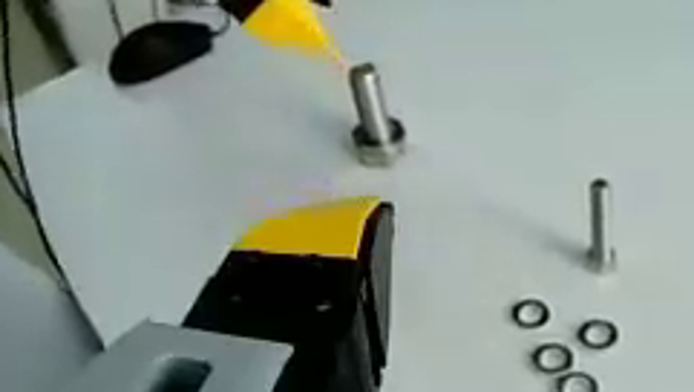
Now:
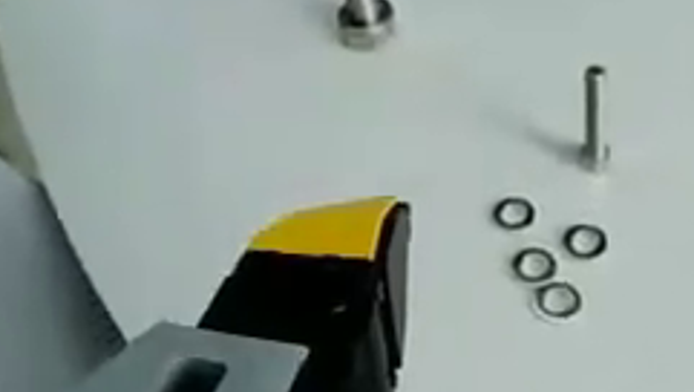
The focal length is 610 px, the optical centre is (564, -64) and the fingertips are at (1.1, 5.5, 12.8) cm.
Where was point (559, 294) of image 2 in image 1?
[577, 382]
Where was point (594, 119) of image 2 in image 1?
[600, 226]
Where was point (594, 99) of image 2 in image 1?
[599, 208]
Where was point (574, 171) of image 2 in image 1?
[584, 273]
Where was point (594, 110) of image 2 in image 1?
[600, 219]
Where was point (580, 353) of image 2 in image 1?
out of view
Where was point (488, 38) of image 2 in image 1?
[495, 154]
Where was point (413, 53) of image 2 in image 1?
[426, 169]
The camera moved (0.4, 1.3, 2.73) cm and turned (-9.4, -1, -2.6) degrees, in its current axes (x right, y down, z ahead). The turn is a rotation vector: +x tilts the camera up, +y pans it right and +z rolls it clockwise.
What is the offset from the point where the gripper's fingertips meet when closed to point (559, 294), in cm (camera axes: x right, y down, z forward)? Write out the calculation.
Same point in image 1: (577, 382)
Lens distortion: too large to triangulate
Depth: about 22.0 cm
Right of the camera: about -0.2 cm
Down from the camera: about 14.7 cm
From the fingertips = (right, down, depth) - fingertips = (-0.2, 14.7, 22.0) - (1.1, 5.5, 12.8) = (-1.3, 9.2, 9.2) cm
Between the fingers? no
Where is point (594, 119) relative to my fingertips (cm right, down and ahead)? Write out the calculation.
Same point in image 1: (600, 226)
Lens distortion: too large to triangulate
Depth: about 26.5 cm
Right of the camera: about 1.3 cm
Down from the camera: about 8.2 cm
From the fingertips = (right, down, depth) - fingertips = (1.3, 8.2, 26.5) - (1.1, 5.5, 12.8) = (0.2, 2.7, 13.7) cm
Between the fingers? no
